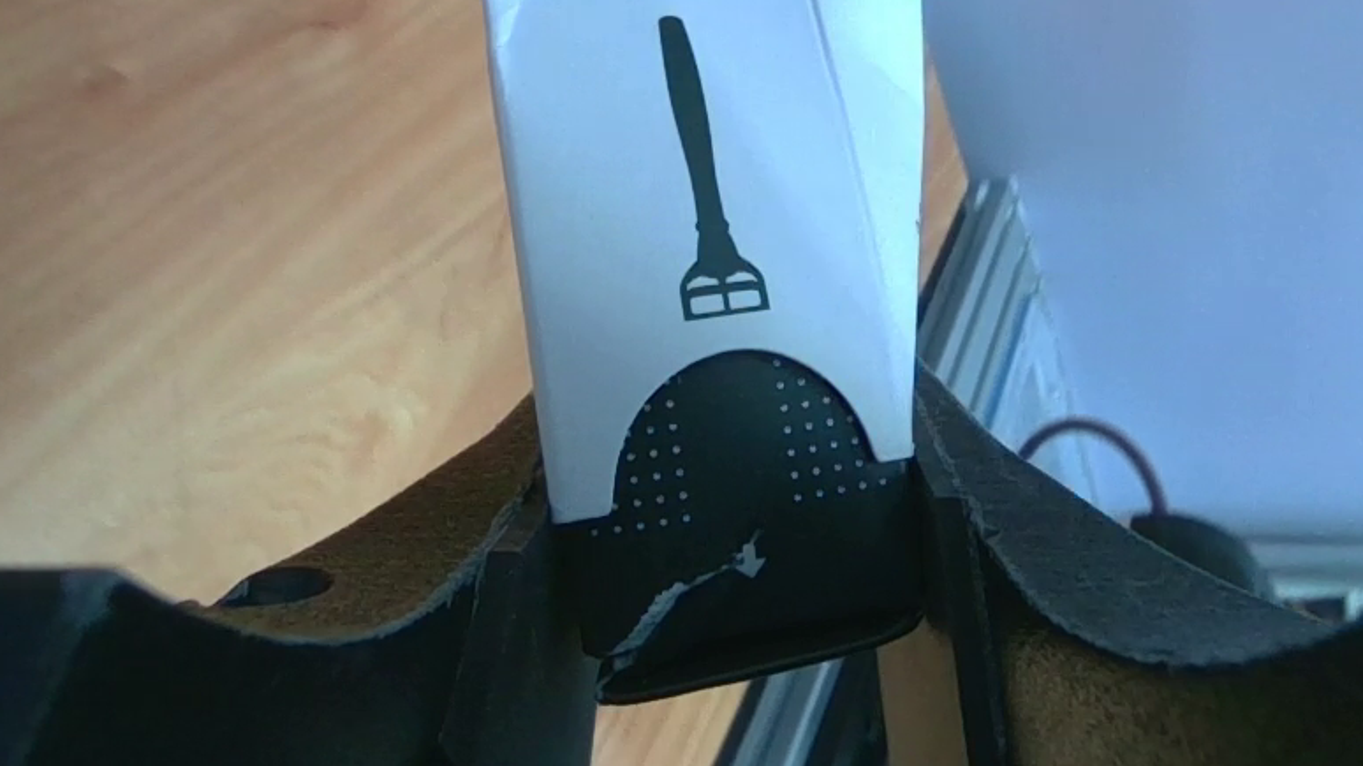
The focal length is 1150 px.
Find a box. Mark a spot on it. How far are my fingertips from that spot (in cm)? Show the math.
Where the fingertips would meet: at (746, 374), depth ≈ 14.9 cm
Box: at (707, 60), depth ≈ 10.4 cm
Ahead = object depth − fingertip depth = 10.4 − 14.9 = -4.5 cm
Right of the fingertips ≈ -0.3 cm
Down from the fingertips ≈ -3.4 cm
Total distance = √(ahead² + right² + down²) = √((-4.5)² + (-0.3)² + (-3.4)²) = 5.6 cm
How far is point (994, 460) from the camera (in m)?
0.103
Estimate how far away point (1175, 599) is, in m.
0.071
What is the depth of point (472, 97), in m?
0.289
